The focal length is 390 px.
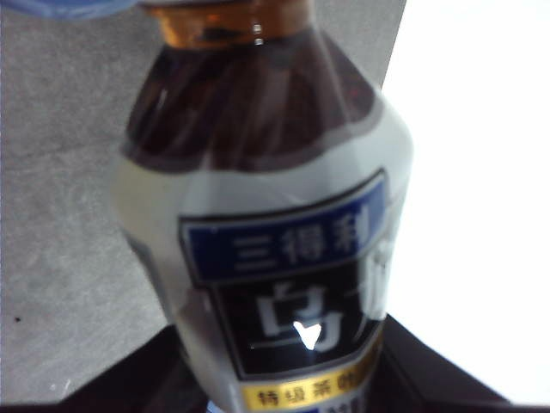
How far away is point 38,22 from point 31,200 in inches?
3.89

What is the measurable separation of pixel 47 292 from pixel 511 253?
59.2 cm

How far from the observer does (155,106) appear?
0.128m

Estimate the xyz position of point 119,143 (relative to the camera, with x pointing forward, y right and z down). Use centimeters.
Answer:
(25.9, -10.9, -4.1)

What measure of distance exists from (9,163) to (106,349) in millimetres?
216

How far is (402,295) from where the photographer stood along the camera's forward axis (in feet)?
2.495

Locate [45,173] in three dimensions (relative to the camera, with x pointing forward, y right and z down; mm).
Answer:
(227, -138, -19)

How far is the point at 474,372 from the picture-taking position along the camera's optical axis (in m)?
0.745

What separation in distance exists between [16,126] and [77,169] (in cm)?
4.7

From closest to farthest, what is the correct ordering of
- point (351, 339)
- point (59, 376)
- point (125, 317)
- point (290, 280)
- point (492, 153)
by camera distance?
point (290, 280) < point (351, 339) < point (59, 376) < point (125, 317) < point (492, 153)

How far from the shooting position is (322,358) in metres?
0.061

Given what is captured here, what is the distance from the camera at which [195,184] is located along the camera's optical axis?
0.198 feet

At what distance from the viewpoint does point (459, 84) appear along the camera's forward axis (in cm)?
50.6

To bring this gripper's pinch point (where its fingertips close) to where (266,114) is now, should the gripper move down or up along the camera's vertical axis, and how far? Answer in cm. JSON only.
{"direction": "up", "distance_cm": 4.8}

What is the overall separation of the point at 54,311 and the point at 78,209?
0.275 ft

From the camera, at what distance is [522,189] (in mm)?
524

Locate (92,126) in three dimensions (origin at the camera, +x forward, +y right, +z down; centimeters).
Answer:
(23.7, -11.5, -4.8)

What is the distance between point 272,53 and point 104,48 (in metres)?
0.148

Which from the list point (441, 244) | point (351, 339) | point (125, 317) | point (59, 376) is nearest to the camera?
point (351, 339)

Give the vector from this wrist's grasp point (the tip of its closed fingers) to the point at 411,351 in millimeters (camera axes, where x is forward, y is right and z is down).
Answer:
(-41, 26, 1)

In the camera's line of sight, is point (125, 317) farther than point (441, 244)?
No

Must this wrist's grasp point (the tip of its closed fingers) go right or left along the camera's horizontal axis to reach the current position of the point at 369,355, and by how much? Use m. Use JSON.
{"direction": "right", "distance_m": 0.018}

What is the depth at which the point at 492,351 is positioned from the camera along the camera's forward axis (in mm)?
693

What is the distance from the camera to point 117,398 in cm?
6.7

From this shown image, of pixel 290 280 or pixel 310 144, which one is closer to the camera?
pixel 290 280

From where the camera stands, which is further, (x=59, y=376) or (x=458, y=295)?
(x=458, y=295)

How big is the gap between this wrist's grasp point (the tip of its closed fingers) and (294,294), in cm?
6.8
